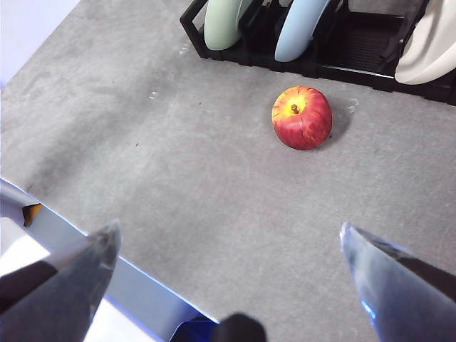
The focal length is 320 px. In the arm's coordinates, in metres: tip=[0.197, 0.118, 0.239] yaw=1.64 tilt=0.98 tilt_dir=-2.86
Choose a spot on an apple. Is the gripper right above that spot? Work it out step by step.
Apple: pixel (303, 117)
Where the gripper would land: (301, 318)
Offset right in the image: about 0.031 m
Offset up in the image: about 0.192 m
Image right, in the arm's axes = (cos(yaw), sin(yaw)) = (cos(1.64), sin(1.64)) = (-0.069, 0.998)
Image up, in the arm's axes = (-sin(yaw), cos(yaw)) = (-0.998, -0.069)
Move = offset right * image right + offset up * image up = 0.031 * (-0.069, 0.998) + 0.192 * (-0.998, -0.069) = (-0.194, 0.018) m
Target = tip + move = (0.197, 0.118) + (-0.194, 0.018) = (0.003, 0.136) m
Distance to move = sqrt((-0.194)^2 + 0.018^2) = 0.195 m
Lined up (within 0.02 m)? 0.195 >= 0.02, so no
